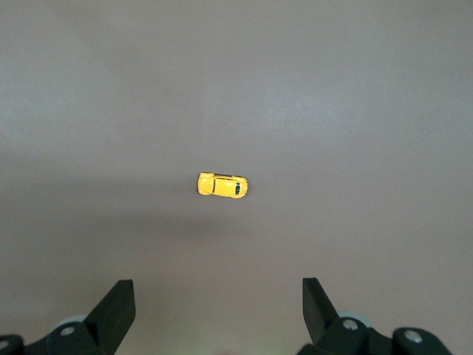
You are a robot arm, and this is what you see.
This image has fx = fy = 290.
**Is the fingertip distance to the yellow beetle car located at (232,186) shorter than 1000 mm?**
yes

